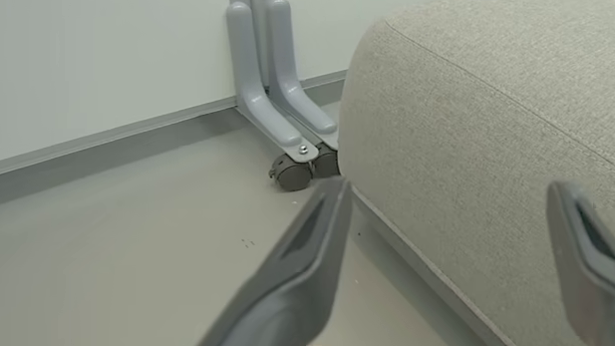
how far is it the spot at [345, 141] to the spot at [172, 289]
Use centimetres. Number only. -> 28.6
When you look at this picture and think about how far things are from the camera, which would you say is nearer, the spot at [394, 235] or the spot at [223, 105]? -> spot at [394, 235]
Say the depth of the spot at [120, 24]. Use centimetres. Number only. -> 73.7
